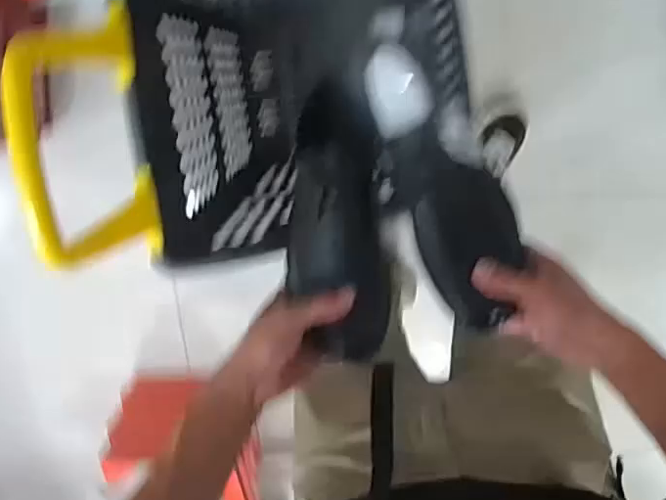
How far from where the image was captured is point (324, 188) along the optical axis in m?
0.55

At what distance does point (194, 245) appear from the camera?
813 mm

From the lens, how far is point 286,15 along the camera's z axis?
3.772 feet

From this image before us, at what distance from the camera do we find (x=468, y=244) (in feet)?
1.70

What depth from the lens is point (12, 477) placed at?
1498mm

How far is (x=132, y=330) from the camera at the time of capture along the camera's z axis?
4.674ft
